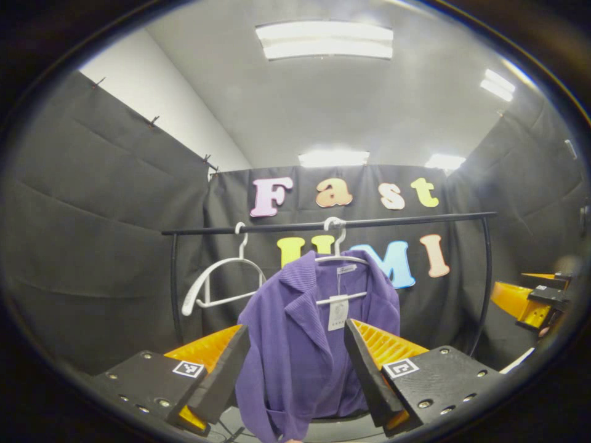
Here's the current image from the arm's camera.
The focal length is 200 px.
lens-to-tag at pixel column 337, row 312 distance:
38.0 cm
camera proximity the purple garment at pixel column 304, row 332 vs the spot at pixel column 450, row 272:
The purple garment at pixel column 304, row 332
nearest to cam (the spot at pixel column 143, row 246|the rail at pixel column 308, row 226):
The rail at pixel column 308, row 226
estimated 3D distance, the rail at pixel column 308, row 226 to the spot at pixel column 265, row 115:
237.5 cm
